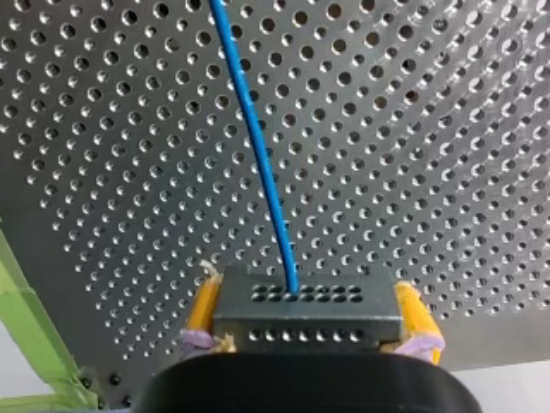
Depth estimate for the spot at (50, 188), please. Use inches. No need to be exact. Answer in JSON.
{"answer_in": 15}
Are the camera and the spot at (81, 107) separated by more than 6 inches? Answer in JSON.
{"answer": true}
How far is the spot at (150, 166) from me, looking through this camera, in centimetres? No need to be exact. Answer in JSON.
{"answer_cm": 37}
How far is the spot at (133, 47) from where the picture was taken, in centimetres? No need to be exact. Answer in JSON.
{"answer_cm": 33}
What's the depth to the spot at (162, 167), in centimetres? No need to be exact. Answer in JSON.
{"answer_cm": 37}
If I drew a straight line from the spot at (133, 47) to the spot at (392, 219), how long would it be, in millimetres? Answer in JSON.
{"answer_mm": 210}
